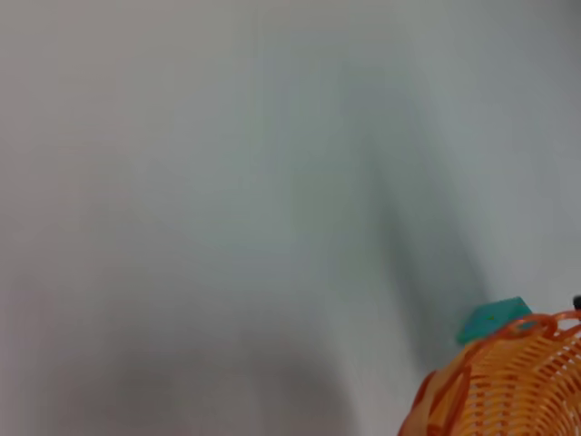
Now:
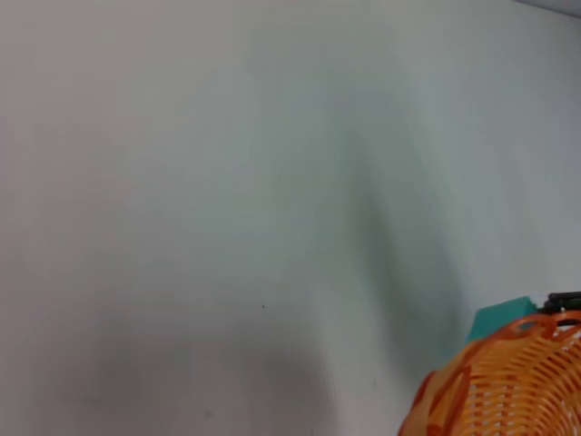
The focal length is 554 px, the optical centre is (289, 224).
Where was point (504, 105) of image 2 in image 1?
[506, 100]
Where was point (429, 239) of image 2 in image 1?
[435, 241]
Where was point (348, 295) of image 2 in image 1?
[353, 303]
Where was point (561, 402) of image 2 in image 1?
[563, 402]
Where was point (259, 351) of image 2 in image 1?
[266, 365]
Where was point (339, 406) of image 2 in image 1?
[351, 413]
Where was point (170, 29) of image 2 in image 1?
[162, 56]
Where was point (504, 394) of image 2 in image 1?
[505, 394]
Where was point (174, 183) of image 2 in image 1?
[174, 205]
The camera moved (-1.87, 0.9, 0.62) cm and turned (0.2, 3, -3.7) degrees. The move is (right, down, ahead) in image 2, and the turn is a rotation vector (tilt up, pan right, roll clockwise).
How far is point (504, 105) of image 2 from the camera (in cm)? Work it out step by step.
Match in image 1: (506, 100)
Lens distortion: small
Corrected for the turn = (506, 100) rotated by (-0.2, -3, 3.7) degrees = (480, 117)
Parallax in x = 480 - 504 = -24 px
Pixels from centre = 480 - 289 = 191 px
Depth = (focal length * move right - pixels from centre * move ahead) / parallax = (554 * (-1.87) - 191 * 0.62) / (-24) = (-1035.98 - 118.42) / (-24) = -1154.4 / (-24) = 48.1 cm
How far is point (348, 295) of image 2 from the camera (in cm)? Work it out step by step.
Match in image 1: (353, 303)
Lens distortion: small
Corrected for the turn = (353, 303) rotated by (-0.2, -3, 3.7) degrees = (319, 308)
Parallax in x = 319 - 348 = -29 px
Pixels from centre = 319 - 289 = 30 px
Depth = (focal length * move right - pixels from centre * move ahead) / parallax = (554 * (-1.87) - 30 * 0.62) / (-29) = (-1035.98 - 18.6) / (-29) = -1054.58 / (-29) = 36.4 cm
